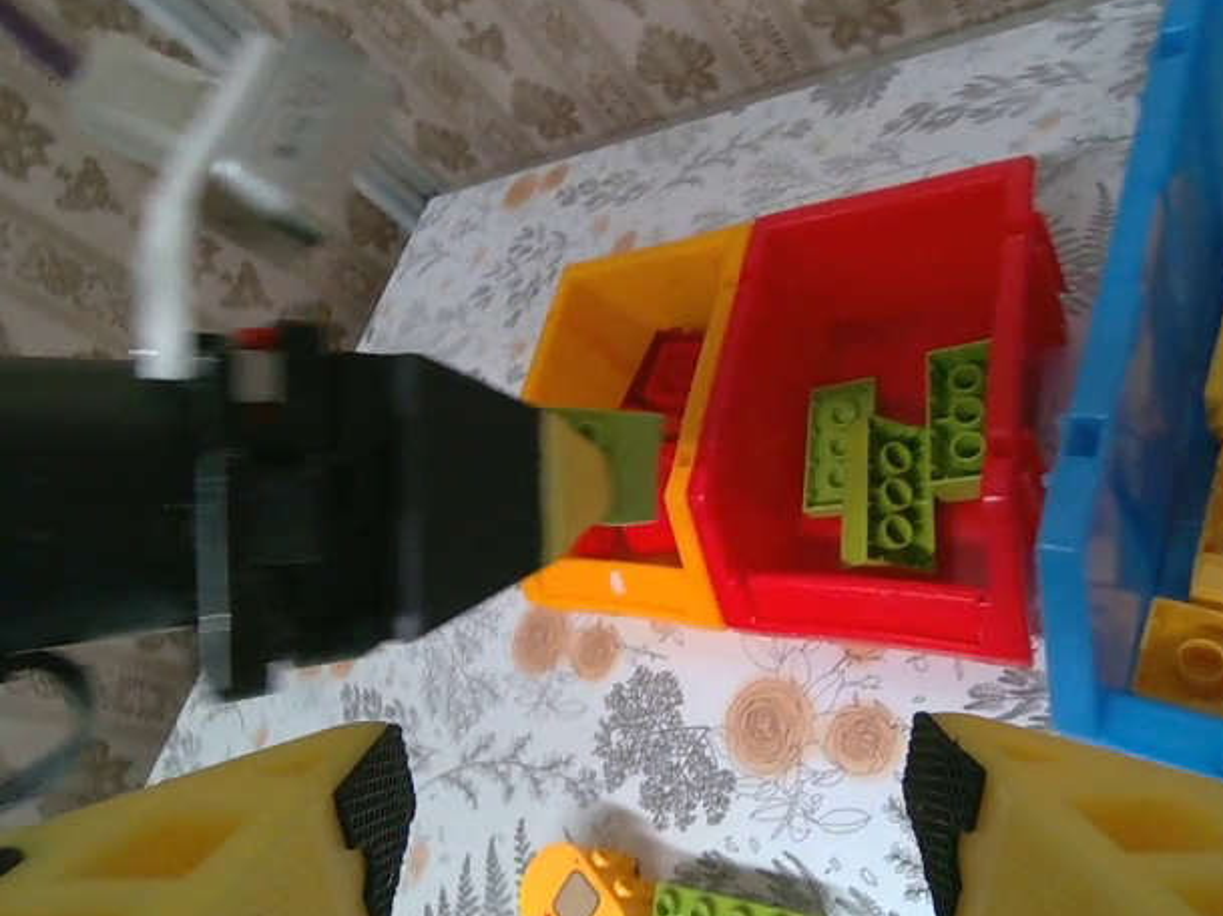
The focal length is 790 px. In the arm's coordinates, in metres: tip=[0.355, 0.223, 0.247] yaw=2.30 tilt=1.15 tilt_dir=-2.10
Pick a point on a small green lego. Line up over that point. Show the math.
Small green lego: pixel (836, 406)
Where the gripper would land: (1065, 900)
Gap right in the image ~ -0.035 m
Gap up in the image ~ 0.201 m
Image right, in the arm's axes = (cos(yaw), sin(yaw)) = (cos(2.30), sin(2.30)) = (-0.666, 0.746)
Image up, in the arm's axes = (-sin(yaw), cos(yaw)) = (-0.746, -0.666)
Move = gap right * image right + gap up * image up = -0.035 * (-0.666, 0.746) + 0.201 * (-0.746, -0.666) = (-0.127, -0.160) m
Target = tip + move = (0.355, 0.223) + (-0.127, -0.160) = (0.228, 0.063) m
Distance to move = sqrt((-0.127)**2 + (-0.160)**2) = 0.204 m
Lined up before the move (within 0.02 m)? 0.204 >= 0.02, so no
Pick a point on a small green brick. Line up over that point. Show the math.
Small green brick: pixel (627, 434)
Where the gripper would land: (1065, 900)
Gap right in the image ~ -0.048 m
Gap up in the image ~ 0.105 m
Image right, in the arm's axes = (cos(yaw), sin(yaw)) = (cos(2.30), sin(2.30)) = (-0.666, 0.746)
Image up, in the arm's axes = (-sin(yaw), cos(yaw)) = (-0.746, -0.666)
Move = gap right * image right + gap up * image up = -0.048 * (-0.666, 0.746) + 0.105 * (-0.746, -0.666) = (-0.046, -0.106) m
Target = tip + move = (0.355, 0.223) + (-0.046, -0.106) = (0.309, 0.117) m
Distance to move = sqrt((-0.046)**2 + (-0.106)**2) = 0.116 m
Lined up before the move (within 0.02 m)? 0.116 >= 0.02, so no
